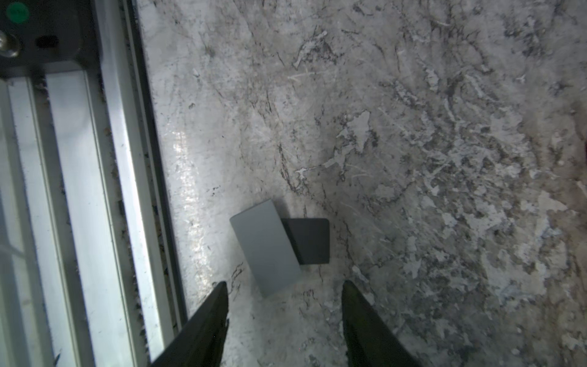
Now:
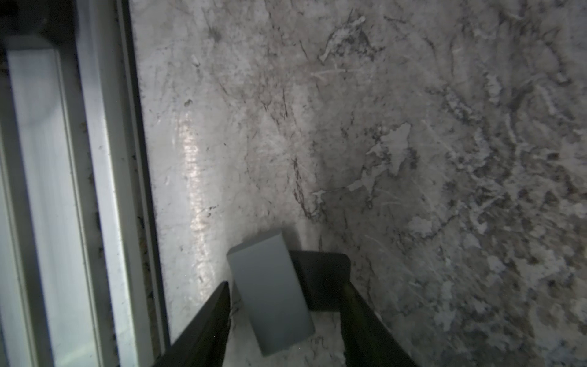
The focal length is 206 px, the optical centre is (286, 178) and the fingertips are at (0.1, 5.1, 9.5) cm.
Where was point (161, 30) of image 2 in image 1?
[168, 51]
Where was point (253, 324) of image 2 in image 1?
[254, 274]
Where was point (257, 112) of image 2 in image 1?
[247, 109]
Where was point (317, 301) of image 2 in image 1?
[305, 257]
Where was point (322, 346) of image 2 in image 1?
[312, 298]
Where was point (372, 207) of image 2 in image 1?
[345, 179]
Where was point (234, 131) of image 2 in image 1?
[230, 125]
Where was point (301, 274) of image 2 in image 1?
[291, 237]
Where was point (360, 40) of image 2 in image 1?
[324, 49]
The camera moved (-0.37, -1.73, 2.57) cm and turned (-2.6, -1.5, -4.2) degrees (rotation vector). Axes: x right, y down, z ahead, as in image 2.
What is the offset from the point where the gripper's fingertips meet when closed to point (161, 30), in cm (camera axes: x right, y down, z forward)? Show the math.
Match in image 1: (168, 51)
Lens distortion: small
Corrected for the turn = (168, 51) rotated by (2.6, 1.5, 4.2) degrees = (182, 31)
Shift in x = 182 - 161 = 21 px
Pixels from centre = 182 - 286 = -104 px
Depth = (focal length * move right - pixels from centre * move ahead) / shift = (206 * (-0.37) - (-104) * 2.57) / 21 = (-76.22 - (-267.28)) / 21 = 191.06 / 21 = 9.1 cm
Right of the camera: about -5.5 cm
Down from the camera: about -6.1 cm
Offset = (right, down, depth) - fingertips = (-5.5, -6.1, 9.1) - (0.1, 5.1, 9.5) = (-5.6, -11.2, -0.4) cm
Between the fingers? no
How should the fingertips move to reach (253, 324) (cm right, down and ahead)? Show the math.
Match in image 1: (254, 274)
Lens distortion: small
Corrected for the turn = (254, 274) rotated by (2.6, 1.5, 4.2) degrees = (254, 260)
Shift in y = 260 - 324 = -64 px
Pixels from centre = 260 - 178 = 82 px
Depth = (focal length * move down - pixels from centre * move ahead) / shift = (206 * (-1.73) - 82 * 2.57) / (-64) = (-356.38 - 210.74) / (-64) = -567.12 / (-64) = 8.9 cm
Right of the camera: about -1.4 cm
Down from the camera: about 5.8 cm
Offset = (right, down, depth) - fingertips = (-1.4, 5.8, 8.9) - (0.1, 5.1, 9.5) = (-1.5, 0.7, -0.6) cm
Between the fingers? yes
